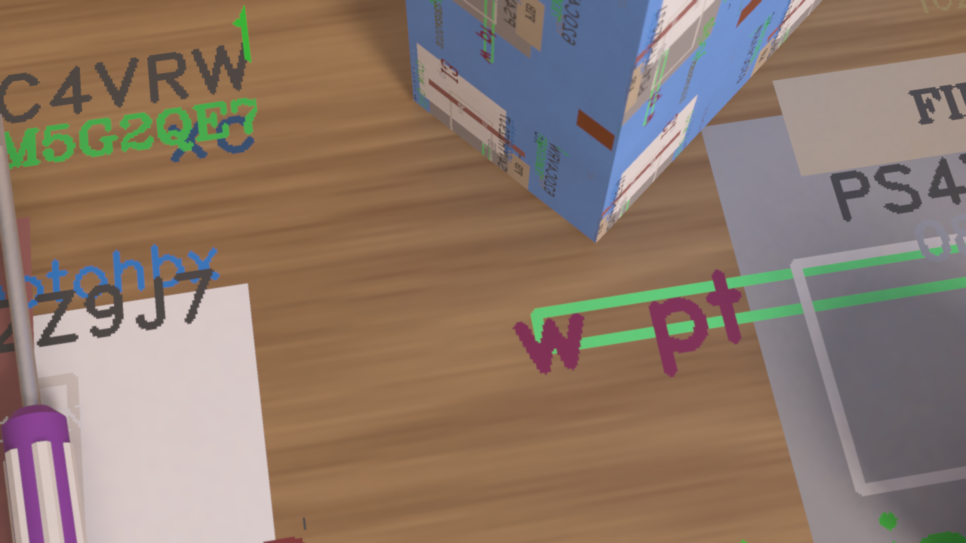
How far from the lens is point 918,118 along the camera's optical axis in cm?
32.3

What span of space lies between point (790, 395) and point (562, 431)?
5.4 cm

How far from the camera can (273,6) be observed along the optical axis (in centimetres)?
33.5

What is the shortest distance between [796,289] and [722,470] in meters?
0.049

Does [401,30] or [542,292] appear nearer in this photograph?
[542,292]

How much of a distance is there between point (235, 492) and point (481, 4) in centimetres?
12.1

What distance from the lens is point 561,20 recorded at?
0.241 meters

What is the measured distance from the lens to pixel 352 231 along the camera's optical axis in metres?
0.309

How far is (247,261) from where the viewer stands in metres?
0.306

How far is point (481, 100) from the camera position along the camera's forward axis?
29.3 centimetres

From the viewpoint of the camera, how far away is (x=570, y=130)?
0.894ft

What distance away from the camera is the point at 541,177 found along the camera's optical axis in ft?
0.990

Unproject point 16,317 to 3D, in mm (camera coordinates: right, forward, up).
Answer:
(-107, 289, -11)

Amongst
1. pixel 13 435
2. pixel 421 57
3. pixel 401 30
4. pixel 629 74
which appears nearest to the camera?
pixel 629 74

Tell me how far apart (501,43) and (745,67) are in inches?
3.05

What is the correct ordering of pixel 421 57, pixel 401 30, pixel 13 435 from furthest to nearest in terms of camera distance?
pixel 401 30, pixel 421 57, pixel 13 435

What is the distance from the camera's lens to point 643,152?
285 mm

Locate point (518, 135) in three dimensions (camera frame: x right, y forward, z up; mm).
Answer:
(8, 293, 32)

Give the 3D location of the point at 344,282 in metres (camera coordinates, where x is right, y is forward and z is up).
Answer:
(-0.033, 0.304, -0.003)

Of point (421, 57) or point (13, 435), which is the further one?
point (421, 57)

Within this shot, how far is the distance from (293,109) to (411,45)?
41 mm

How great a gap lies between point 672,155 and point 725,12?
0.186 ft
